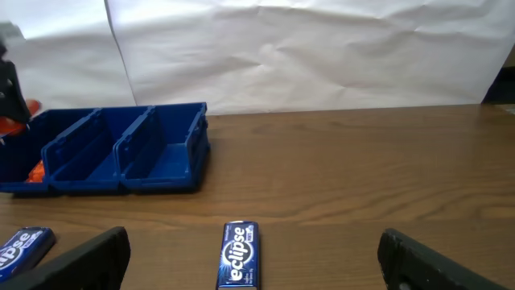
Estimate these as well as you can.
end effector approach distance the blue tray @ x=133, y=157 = 250 millimetres
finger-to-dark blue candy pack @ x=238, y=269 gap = 166 millimetres
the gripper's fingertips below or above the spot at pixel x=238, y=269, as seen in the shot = above
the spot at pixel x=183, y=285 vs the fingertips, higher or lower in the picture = lower
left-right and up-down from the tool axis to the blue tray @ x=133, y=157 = left by 182 millimetres; down by 118 millimetres
